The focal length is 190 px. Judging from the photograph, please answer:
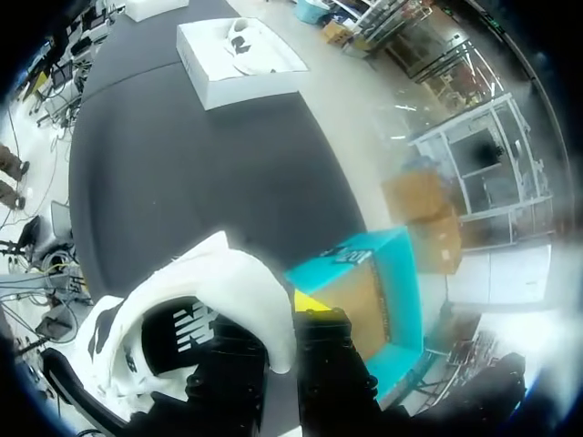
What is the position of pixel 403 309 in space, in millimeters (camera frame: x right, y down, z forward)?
(314, 241, 402)

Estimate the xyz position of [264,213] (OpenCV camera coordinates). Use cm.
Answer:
(-4.4, -1.3, 40.5)

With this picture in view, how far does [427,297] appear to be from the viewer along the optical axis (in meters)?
1.80

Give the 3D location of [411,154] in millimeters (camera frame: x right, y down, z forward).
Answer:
(1689, -877, 2072)

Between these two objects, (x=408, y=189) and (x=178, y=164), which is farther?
(x=408, y=189)

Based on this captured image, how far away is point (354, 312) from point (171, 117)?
679mm

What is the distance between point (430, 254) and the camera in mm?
1508

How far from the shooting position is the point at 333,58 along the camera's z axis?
6.274 ft

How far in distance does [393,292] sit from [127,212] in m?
0.66

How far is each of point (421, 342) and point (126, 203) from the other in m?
0.80

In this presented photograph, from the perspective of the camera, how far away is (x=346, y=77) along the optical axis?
1891mm

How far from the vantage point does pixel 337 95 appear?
1741mm

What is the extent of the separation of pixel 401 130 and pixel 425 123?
1285mm

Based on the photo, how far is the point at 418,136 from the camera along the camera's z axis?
2036mm

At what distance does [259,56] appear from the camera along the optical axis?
15.82 inches

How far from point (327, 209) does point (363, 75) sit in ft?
9.43

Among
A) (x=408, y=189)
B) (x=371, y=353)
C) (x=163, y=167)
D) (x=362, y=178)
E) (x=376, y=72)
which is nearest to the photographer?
(x=163, y=167)

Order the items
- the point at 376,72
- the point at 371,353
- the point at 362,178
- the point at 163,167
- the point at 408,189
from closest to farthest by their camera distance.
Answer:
the point at 163,167 < the point at 371,353 < the point at 408,189 < the point at 362,178 < the point at 376,72

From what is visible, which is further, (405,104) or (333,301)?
(405,104)

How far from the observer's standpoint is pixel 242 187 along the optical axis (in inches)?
15.59

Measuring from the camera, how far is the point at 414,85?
2923mm

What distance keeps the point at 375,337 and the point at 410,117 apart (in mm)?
3290

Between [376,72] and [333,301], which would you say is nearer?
[333,301]
